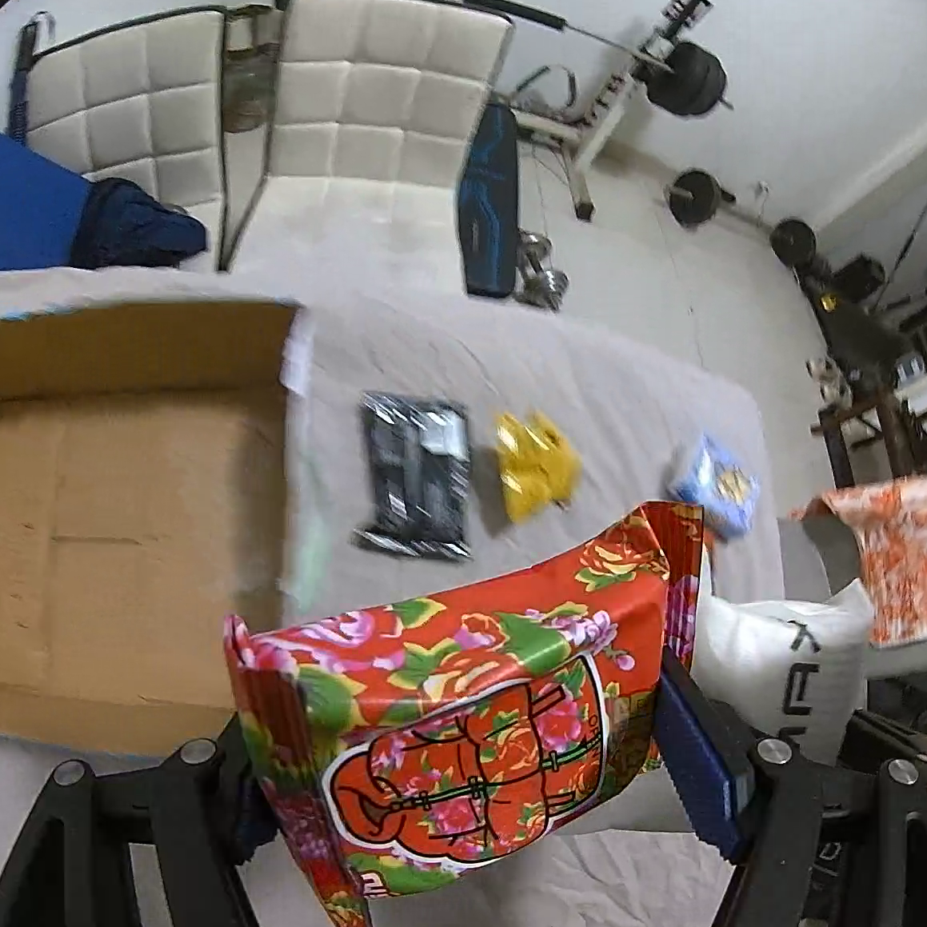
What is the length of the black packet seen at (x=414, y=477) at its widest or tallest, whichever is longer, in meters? around 0.126 m
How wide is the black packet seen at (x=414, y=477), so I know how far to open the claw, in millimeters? around 77 mm
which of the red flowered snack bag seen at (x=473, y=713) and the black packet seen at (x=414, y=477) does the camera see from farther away the black packet
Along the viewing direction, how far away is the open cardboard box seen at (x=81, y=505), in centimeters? around 28.0 cm
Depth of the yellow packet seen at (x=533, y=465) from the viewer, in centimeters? around 36.3 cm
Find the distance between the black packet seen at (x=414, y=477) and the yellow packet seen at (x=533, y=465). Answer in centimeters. around 8.9 cm
